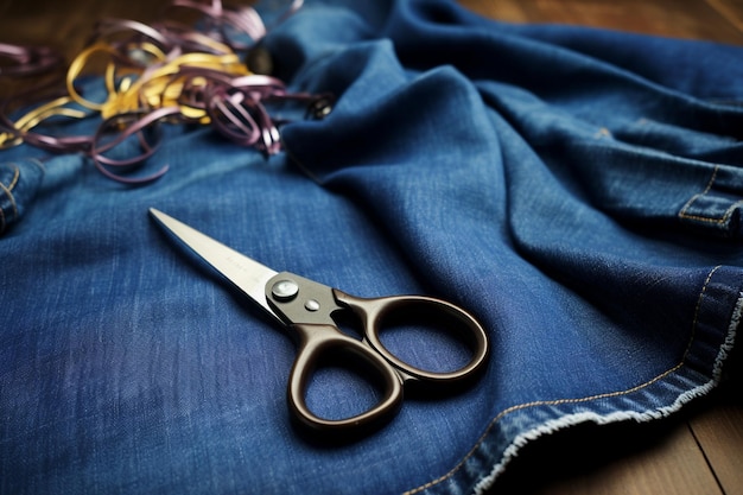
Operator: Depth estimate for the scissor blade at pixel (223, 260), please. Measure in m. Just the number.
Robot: 0.338
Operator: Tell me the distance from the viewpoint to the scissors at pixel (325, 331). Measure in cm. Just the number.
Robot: 30.3
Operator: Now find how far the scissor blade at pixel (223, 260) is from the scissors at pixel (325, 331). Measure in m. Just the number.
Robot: 0.059
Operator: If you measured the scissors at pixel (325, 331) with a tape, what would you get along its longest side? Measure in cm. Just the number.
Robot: 12.6
